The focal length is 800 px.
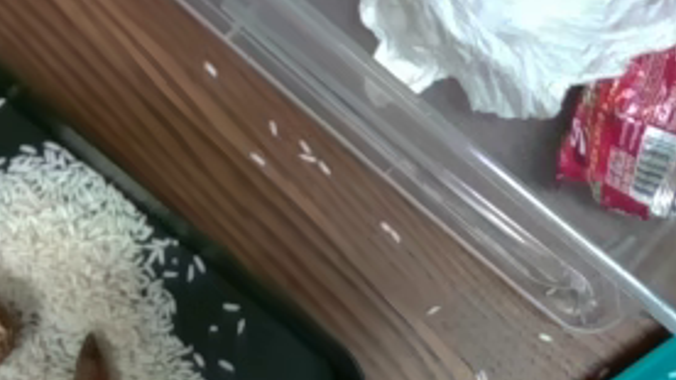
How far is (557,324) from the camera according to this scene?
33.6 cm

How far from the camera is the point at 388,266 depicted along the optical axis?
0.336m

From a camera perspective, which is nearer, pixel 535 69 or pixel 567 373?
pixel 535 69

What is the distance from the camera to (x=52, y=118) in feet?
1.087

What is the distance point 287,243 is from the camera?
335 millimetres

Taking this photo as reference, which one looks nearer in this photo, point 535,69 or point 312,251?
point 535,69

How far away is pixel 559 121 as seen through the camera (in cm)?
34.0

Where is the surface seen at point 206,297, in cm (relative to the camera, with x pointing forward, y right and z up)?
(32.7, -5.2, -4.4)

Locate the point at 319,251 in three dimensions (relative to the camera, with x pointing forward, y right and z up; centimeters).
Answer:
(33.5, -0.7, -2.6)

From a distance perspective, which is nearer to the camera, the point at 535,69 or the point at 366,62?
the point at 535,69

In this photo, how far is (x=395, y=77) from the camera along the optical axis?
0.328m

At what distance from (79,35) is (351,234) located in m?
0.133

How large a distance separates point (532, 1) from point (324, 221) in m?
0.121

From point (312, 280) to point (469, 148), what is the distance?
0.091 meters

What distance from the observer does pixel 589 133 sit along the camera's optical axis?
0.320 meters

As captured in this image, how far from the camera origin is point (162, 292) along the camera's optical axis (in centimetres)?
32.6

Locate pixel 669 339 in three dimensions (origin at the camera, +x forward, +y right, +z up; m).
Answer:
(0.326, 0.144, -0.064)

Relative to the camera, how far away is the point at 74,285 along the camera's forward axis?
1.067ft

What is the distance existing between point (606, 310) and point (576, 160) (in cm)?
6.9

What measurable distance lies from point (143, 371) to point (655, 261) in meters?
0.220

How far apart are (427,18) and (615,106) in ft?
0.287
